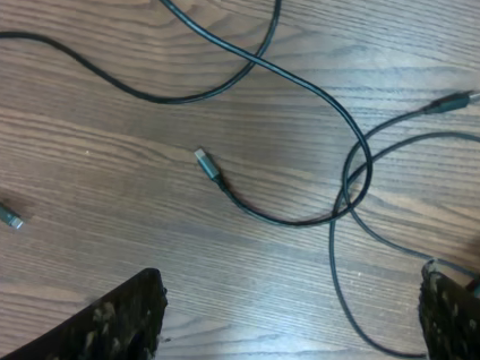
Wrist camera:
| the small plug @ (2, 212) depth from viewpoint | 33.2 cm |
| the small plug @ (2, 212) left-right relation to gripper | left |
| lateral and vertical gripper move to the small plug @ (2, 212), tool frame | left by 26.6 cm / down by 11.8 cm |
